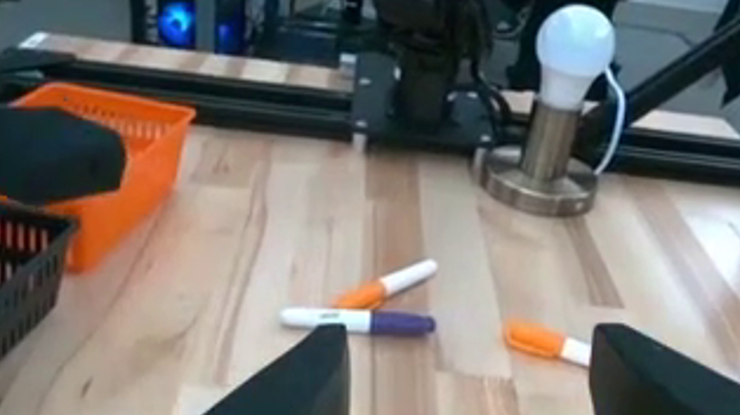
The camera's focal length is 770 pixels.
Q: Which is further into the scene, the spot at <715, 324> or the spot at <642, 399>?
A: the spot at <715, 324>
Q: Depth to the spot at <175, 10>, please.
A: around 2377 mm
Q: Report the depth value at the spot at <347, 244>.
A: around 524 mm
